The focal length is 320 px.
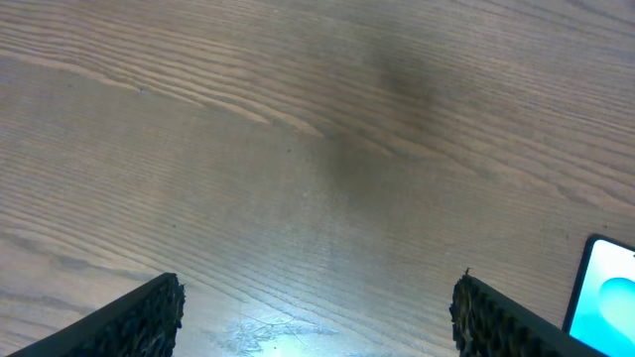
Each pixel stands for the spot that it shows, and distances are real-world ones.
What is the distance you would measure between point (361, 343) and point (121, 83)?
1.248ft

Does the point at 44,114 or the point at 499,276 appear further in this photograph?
the point at 44,114

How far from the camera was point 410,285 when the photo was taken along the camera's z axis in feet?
1.01

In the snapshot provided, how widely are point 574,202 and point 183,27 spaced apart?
0.47m

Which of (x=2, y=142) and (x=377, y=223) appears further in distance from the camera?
(x=2, y=142)

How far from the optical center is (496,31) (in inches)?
14.10

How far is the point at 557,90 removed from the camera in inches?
13.40

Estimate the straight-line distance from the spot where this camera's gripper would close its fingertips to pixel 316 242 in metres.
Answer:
0.23

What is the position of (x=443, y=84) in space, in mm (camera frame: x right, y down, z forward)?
(133, -102, 348)

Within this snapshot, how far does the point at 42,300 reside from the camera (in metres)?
0.32

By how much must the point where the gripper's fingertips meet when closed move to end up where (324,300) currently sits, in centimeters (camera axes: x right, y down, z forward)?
(0.6, 8.4, 21.4)

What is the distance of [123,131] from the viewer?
354mm

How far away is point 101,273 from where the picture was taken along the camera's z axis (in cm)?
32.5

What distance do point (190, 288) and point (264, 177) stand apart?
0.13 meters

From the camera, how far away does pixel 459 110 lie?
34.1cm

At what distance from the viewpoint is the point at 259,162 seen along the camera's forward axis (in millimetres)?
340

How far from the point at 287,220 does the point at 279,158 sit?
0.07 metres

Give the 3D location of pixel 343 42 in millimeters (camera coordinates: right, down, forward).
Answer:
(27, -155, 364)

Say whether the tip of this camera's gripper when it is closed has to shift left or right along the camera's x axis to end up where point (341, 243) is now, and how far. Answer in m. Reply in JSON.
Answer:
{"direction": "right", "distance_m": 0.023}

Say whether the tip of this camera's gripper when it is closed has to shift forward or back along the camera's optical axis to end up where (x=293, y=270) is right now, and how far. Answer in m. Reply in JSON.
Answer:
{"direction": "forward", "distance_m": 0.221}

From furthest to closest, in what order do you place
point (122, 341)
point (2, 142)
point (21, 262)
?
point (2, 142) > point (21, 262) > point (122, 341)

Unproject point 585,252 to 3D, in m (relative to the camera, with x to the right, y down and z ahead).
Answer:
(0.254, 0.070, 0.305)

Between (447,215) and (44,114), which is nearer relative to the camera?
(447,215)

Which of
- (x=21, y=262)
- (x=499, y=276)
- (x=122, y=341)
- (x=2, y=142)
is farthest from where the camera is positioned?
(x=2, y=142)

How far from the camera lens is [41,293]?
12.77 inches

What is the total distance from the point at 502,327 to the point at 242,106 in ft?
1.08

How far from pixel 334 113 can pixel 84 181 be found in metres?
0.28
